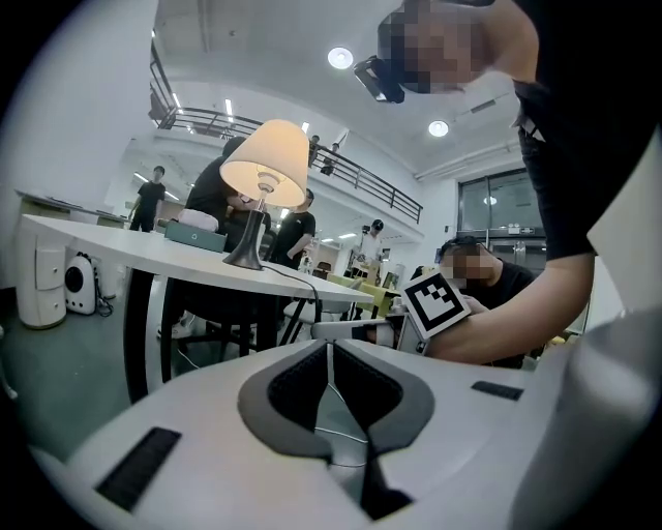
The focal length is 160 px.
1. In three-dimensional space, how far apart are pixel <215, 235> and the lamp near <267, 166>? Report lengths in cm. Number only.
44.1
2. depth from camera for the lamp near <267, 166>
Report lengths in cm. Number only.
24.6
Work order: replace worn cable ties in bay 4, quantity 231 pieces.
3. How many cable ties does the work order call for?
The work order calls for 231 pieces.
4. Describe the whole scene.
A wide-angle view looks across a bright indoor space with a railed upper level and several people in dark clothing. A lit table lamp stands on a white table next to a teal box, and on the right a person leans in close to a square black-and-white marker. The empty gripper is in the foreground.
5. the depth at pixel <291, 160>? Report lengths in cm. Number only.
28.2
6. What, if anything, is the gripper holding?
The gripper is not holding anything.
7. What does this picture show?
It shows a gripper's view of a busy indoor workspace with a glowing table lamp on a white table and several people around it.
